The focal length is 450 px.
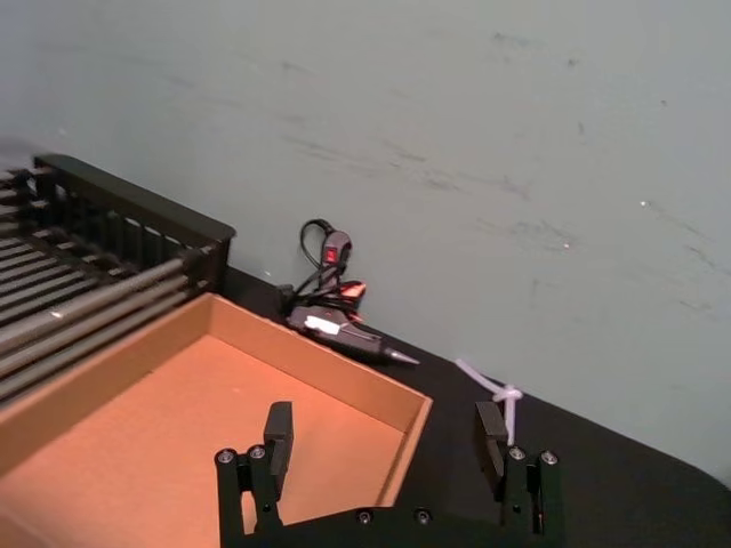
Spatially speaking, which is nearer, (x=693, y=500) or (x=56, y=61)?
(x=693, y=500)

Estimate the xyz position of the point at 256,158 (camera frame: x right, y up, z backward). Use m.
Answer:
(-0.110, 0.121, -0.441)

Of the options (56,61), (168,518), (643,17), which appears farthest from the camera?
(56,61)

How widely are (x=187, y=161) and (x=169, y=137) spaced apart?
0.03 metres

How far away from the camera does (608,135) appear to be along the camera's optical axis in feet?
1.08

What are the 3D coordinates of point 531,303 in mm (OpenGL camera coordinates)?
(144, -20, -395)

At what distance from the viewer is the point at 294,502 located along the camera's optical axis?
0.898 ft

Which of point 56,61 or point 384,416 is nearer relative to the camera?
point 384,416

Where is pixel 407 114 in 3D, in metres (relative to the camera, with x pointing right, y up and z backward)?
(0.032, 0.138, -0.374)

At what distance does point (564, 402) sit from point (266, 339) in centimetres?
28.0

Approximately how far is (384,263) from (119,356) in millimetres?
235

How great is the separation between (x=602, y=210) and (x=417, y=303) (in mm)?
177

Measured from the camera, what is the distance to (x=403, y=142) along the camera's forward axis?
38.3 cm

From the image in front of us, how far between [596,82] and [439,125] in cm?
11.7

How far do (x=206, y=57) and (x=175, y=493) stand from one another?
0.38m

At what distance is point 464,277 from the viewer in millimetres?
408

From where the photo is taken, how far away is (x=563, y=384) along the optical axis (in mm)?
413

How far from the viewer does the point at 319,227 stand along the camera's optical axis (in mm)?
442

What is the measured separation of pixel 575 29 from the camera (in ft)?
1.03

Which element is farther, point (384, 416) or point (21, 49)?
point (21, 49)

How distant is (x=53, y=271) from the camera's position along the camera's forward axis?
390mm

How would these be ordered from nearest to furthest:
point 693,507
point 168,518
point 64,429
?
point 168,518
point 64,429
point 693,507

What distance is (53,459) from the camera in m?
0.26
